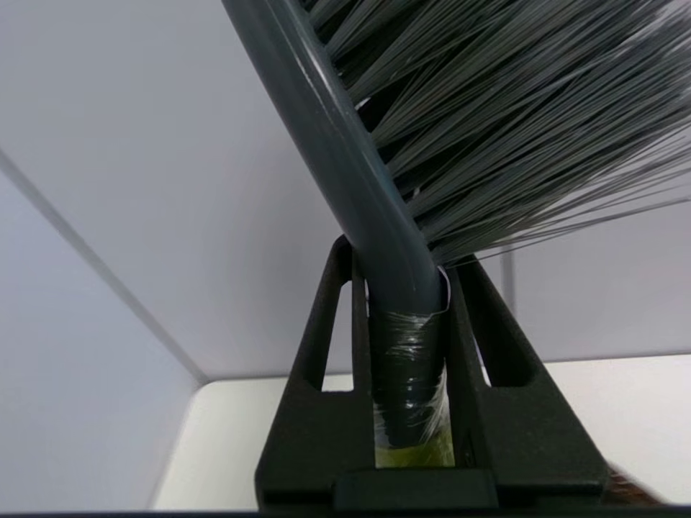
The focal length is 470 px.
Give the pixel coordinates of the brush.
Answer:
(360, 180)

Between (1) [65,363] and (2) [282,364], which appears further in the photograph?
(2) [282,364]

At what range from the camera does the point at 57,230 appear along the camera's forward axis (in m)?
0.484

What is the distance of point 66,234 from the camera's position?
48.8 centimetres

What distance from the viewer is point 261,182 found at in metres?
0.419

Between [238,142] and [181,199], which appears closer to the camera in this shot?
[238,142]

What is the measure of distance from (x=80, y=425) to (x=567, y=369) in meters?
0.520

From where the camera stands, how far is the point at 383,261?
3.86 inches

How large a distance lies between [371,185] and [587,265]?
1.330ft

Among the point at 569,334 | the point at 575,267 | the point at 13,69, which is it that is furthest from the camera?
the point at 569,334

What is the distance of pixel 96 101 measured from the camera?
0.386 metres

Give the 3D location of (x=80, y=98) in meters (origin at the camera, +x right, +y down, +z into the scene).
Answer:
(-0.214, -0.130, 0.386)

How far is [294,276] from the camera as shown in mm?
498

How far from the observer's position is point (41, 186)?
45.6 cm

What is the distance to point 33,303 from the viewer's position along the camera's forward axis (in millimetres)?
454

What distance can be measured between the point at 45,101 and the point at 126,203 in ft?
0.350

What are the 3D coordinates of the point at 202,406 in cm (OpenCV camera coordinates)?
(-19.0, 19.8, 62.7)

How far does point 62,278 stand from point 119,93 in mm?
214
